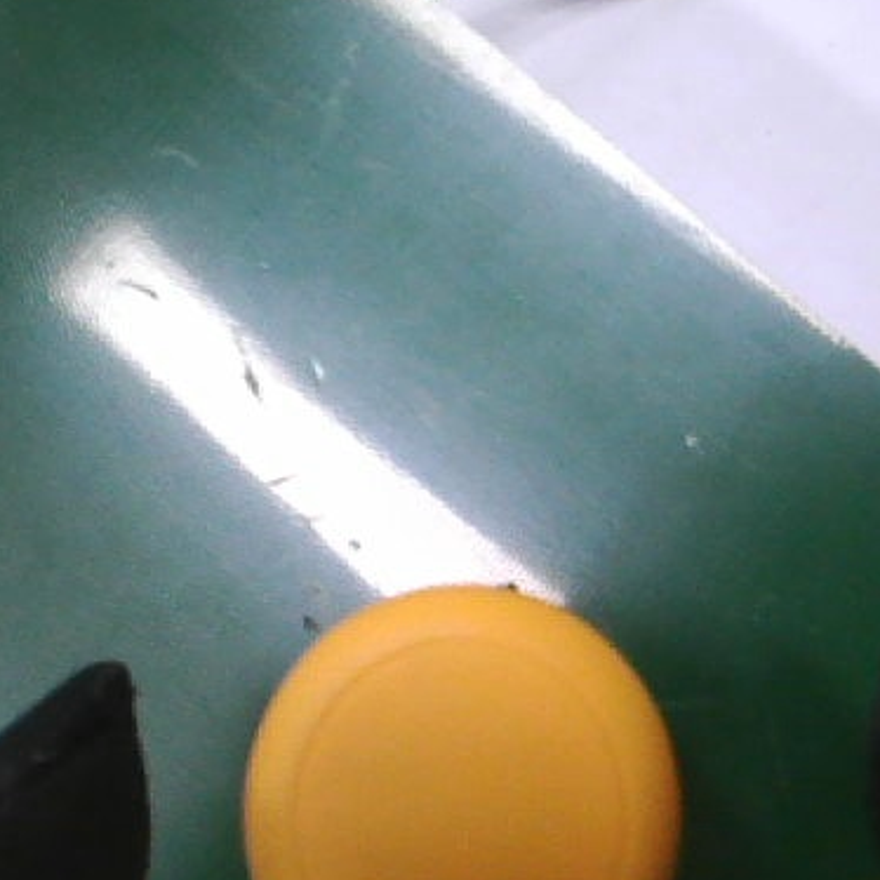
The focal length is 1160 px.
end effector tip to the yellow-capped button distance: 10 mm
